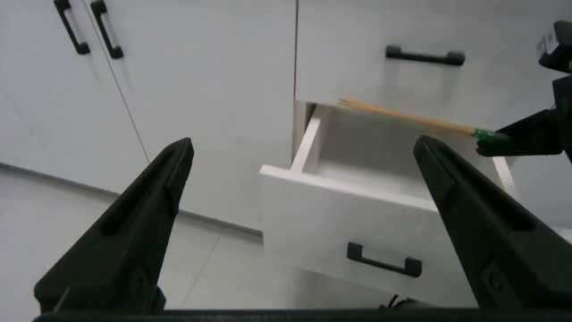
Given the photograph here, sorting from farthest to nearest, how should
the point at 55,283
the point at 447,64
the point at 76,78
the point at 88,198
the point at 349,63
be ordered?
the point at 88,198 > the point at 76,78 > the point at 349,63 > the point at 447,64 > the point at 55,283

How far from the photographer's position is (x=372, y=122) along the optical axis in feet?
2.41

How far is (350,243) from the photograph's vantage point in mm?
421

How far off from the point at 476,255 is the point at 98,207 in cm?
110.2

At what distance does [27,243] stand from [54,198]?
16.3 cm

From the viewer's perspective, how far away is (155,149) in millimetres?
700

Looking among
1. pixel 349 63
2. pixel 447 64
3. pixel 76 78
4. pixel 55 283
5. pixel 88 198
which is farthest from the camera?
pixel 88 198

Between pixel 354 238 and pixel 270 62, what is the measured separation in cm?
30.6

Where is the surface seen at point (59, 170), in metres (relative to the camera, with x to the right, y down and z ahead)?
(-0.688, 0.017, 0.892)

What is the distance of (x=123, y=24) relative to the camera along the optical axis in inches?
20.25

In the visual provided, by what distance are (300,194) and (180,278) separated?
58.3 cm

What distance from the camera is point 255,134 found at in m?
0.58

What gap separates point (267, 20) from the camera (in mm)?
441

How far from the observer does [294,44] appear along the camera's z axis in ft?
1.48

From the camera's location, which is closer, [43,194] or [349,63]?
[349,63]

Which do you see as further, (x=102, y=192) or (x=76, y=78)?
(x=102, y=192)

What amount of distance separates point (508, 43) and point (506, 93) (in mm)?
72

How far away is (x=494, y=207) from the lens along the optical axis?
8.9 centimetres

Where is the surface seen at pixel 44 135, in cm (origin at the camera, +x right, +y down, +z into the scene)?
(-65.6, -8.0, 79.8)

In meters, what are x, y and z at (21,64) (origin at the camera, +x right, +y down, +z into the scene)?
(-0.588, -0.223, 0.655)

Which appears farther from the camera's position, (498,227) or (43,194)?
(43,194)

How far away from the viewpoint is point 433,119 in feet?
1.54

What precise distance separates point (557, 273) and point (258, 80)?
486mm
